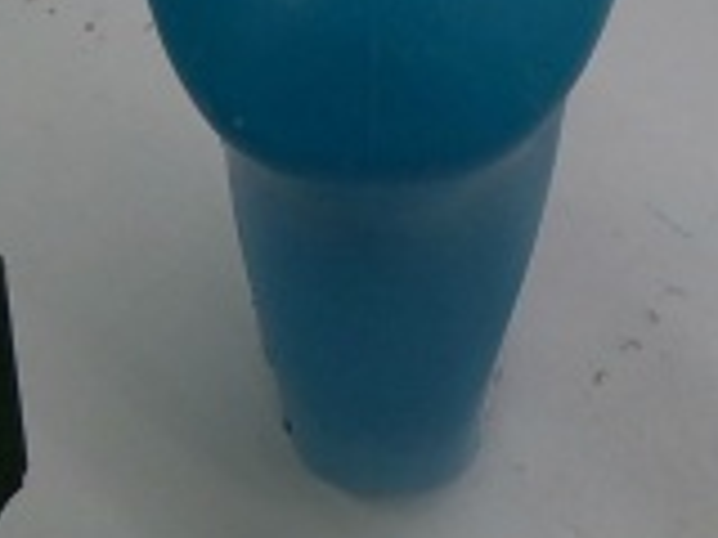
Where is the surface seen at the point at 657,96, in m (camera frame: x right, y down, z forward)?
(0.082, -0.048, 0.266)

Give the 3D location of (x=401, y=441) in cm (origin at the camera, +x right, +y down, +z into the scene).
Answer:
(0.8, 3.2, 18.3)

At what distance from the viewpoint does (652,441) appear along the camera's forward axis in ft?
0.737

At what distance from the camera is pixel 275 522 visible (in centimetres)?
22.0

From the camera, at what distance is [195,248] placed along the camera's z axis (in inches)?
9.86

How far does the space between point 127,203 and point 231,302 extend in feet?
0.134

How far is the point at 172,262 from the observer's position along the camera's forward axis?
24.9 cm

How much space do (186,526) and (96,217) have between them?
85 millimetres

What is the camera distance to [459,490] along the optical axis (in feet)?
0.727

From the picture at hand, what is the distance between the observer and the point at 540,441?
0.740 ft

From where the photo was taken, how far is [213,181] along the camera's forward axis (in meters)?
0.259

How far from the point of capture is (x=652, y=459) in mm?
223

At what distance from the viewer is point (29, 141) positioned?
0.874ft

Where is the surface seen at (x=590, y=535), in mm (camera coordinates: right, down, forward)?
(51, 59, 216)

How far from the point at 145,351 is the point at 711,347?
0.448ft
